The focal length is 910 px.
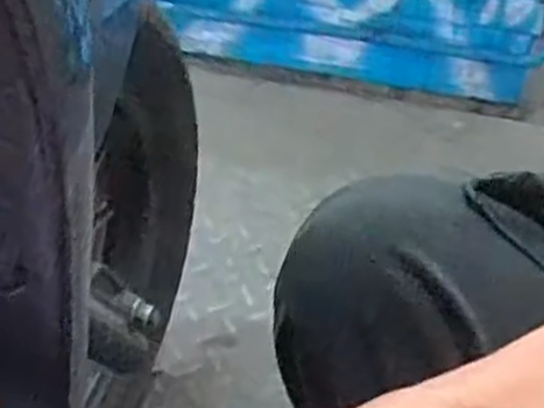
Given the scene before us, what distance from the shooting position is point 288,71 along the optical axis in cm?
125.9

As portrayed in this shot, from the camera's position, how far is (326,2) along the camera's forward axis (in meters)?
1.19

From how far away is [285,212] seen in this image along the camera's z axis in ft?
3.51

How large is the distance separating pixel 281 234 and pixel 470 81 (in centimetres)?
35.4

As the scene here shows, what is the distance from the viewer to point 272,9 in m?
1.22

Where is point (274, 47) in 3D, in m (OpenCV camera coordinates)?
(0.005, -0.213, 1.255)

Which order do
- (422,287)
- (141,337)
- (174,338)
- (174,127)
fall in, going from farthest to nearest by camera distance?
(174,338) → (174,127) → (141,337) → (422,287)

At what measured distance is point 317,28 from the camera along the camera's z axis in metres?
1.21

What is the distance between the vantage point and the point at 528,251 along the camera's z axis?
1.196ft

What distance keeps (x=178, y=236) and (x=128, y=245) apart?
0.05 meters

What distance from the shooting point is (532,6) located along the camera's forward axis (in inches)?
42.37

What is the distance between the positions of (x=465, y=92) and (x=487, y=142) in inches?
3.63

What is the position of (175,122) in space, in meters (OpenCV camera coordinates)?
(-0.080, -0.067, 0.770)

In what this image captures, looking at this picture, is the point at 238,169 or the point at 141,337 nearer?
the point at 141,337

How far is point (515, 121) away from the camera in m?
1.14

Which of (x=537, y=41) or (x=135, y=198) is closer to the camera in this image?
(x=135, y=198)

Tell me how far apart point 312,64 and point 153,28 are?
1.854 ft

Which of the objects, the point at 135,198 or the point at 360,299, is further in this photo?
the point at 135,198

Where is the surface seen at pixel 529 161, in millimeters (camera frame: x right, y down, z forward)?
(335, -55, 1165)

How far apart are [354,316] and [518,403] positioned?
0.277 ft

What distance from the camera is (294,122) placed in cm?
124.6

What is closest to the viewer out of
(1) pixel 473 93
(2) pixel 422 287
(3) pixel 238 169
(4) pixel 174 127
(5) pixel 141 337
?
(2) pixel 422 287

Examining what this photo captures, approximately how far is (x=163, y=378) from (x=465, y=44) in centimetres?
56.9
